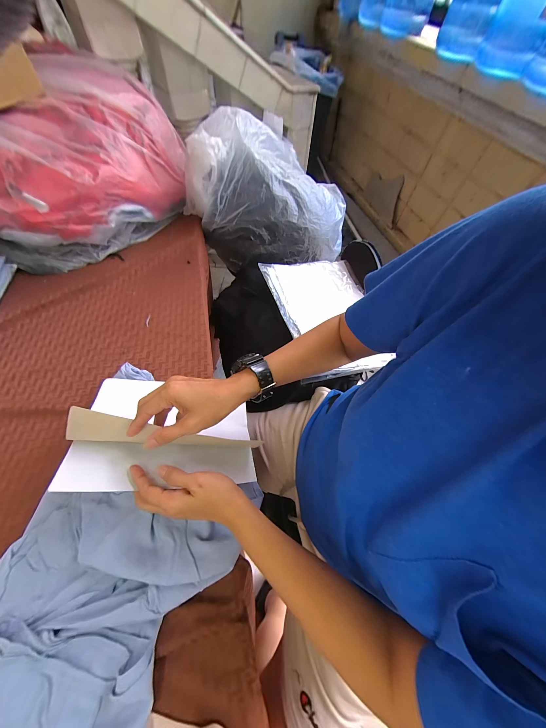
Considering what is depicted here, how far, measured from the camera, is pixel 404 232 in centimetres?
163.0

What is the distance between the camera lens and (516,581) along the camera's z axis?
0.162 meters

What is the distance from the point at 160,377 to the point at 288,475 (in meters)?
0.323

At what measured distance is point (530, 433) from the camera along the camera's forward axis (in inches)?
5.61

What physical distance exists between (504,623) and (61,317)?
784 millimetres

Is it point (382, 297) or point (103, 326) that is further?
point (103, 326)

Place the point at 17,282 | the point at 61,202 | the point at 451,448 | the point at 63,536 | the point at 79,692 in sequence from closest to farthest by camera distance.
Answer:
the point at 451,448, the point at 79,692, the point at 63,536, the point at 61,202, the point at 17,282

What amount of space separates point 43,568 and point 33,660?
8.6 centimetres

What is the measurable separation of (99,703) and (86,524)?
7.03 inches

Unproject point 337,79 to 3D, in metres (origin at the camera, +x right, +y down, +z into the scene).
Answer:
(0.431, -1.899, 1.570)

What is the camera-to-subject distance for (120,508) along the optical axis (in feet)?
1.115

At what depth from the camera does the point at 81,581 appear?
0.995 feet

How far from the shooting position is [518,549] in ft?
0.532

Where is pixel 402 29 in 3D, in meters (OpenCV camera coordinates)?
(0.755, -1.951, 1.374)

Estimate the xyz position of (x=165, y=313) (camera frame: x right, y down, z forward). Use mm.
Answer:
(-254, -118, 555)

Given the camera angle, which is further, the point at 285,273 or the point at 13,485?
the point at 285,273

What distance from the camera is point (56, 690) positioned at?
0.260 metres

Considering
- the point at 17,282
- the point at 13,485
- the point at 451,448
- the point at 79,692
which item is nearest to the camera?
the point at 451,448

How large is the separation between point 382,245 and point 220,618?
1.992 meters

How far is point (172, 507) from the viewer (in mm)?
282

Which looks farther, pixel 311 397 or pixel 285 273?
pixel 285 273

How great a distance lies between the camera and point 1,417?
16.29 inches

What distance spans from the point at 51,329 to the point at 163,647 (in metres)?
0.587
